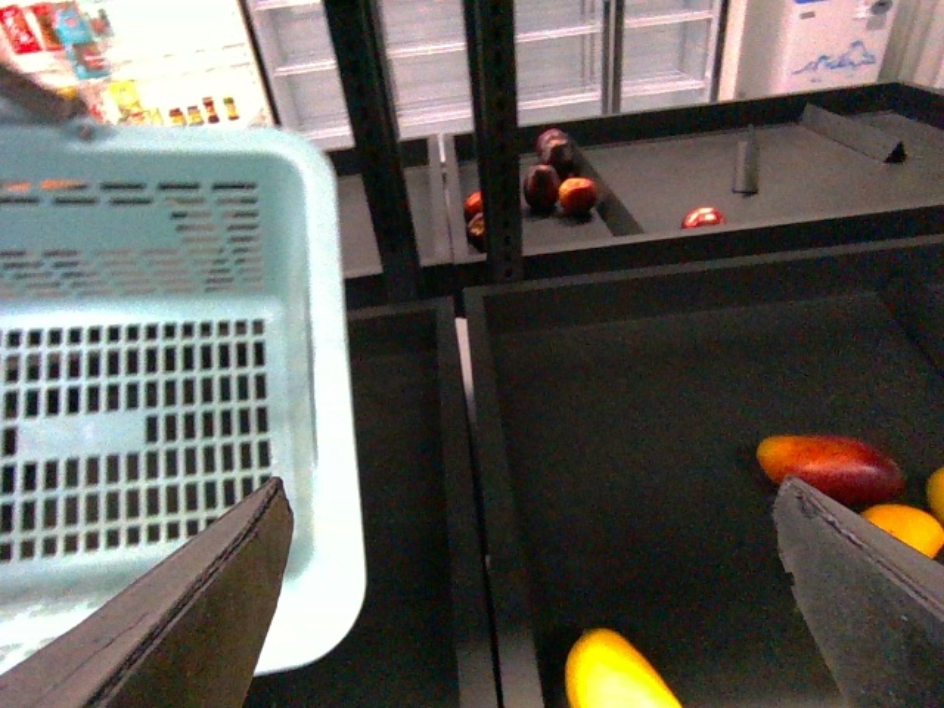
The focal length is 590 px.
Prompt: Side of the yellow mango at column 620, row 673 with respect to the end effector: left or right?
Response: Right, I think.

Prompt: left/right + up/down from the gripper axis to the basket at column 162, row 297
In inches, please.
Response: You'd move 9.7 inches left and 4.4 inches down.

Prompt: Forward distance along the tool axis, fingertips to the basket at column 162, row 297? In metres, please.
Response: 0.336 metres ahead.

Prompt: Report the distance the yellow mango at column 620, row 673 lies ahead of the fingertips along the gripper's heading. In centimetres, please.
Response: 16.7 centimetres more.

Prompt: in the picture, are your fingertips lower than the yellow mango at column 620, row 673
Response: No.

